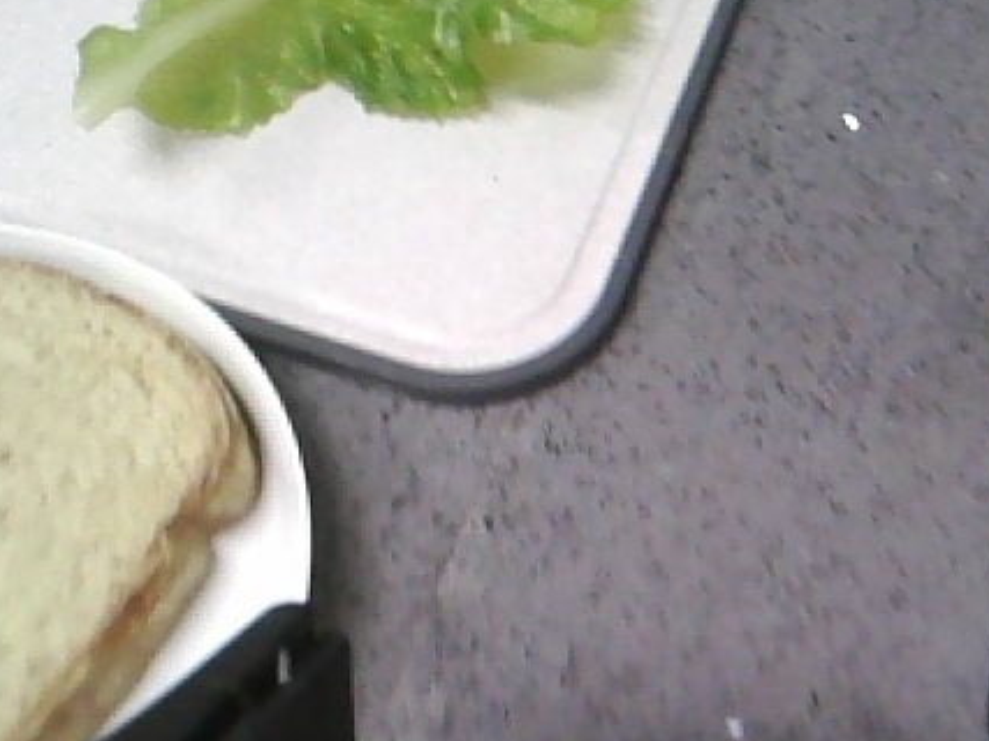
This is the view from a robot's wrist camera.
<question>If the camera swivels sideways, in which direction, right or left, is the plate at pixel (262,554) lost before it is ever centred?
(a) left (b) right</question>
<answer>b</answer>
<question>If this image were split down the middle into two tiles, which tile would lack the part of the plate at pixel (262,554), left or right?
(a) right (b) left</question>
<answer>a</answer>
